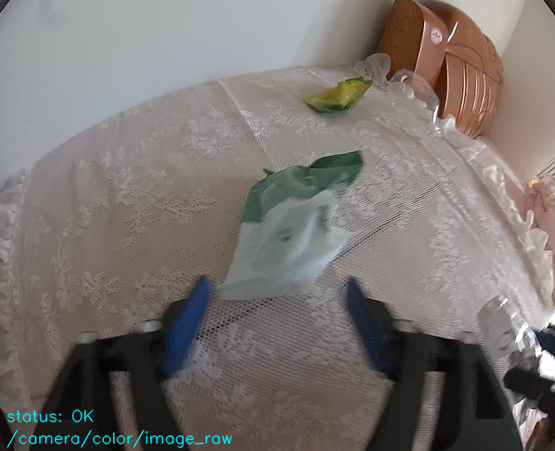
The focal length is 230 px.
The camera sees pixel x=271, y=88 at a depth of 0.273 meters.
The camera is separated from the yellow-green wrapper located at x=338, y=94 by 0.237 meters.
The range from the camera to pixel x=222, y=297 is 0.135 meters.
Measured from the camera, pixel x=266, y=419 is 0.101 meters away.
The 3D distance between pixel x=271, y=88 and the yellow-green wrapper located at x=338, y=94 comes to 0.092 meters.
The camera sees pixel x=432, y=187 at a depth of 0.209 meters.
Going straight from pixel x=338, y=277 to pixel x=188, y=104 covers 0.250 meters.
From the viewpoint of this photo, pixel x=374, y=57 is 0.331 meters away.
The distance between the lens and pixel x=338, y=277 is 0.151 meters.
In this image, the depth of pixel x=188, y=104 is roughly 0.239 meters.
